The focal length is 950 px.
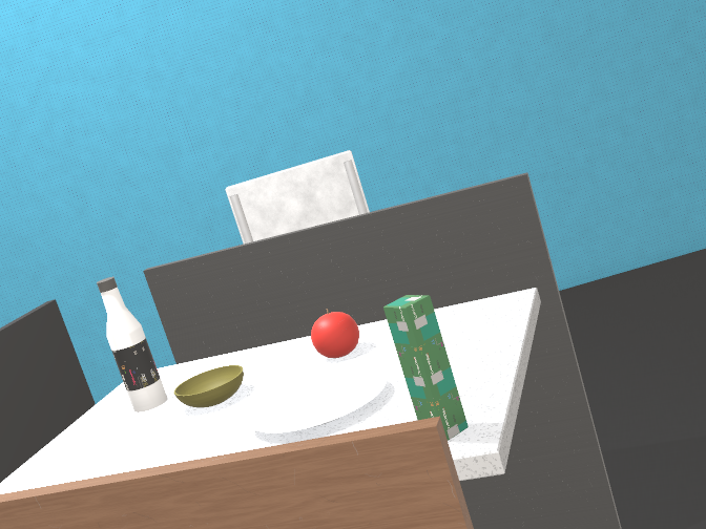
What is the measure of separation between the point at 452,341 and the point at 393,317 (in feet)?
1.27

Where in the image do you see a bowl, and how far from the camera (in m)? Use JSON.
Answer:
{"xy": [209, 383], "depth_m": 1.601}

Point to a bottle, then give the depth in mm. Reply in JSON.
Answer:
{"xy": [131, 351], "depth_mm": 1597}

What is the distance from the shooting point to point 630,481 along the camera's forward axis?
222.5 cm

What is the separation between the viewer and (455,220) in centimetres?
183.0

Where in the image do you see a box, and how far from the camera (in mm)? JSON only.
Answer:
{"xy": [426, 362], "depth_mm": 1110}

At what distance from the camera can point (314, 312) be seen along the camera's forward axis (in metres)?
1.96

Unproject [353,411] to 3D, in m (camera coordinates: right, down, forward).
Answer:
(0.001, 0.205, 1.318)

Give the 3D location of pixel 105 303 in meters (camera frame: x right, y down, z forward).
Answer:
(-0.415, 0.066, 1.597)

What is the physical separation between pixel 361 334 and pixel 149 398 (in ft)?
1.25

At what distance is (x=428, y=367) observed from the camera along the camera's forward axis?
1.11 meters

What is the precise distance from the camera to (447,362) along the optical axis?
1.13 m

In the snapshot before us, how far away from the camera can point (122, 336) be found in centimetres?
159.0

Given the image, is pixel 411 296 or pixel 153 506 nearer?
pixel 153 506

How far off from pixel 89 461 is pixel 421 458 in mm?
791

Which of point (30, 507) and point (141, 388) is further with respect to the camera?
point (141, 388)

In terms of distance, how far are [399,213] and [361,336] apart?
0.30 meters

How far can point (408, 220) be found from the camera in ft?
6.08

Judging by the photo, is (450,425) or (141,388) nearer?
(450,425)

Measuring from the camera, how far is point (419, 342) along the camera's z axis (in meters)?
1.10
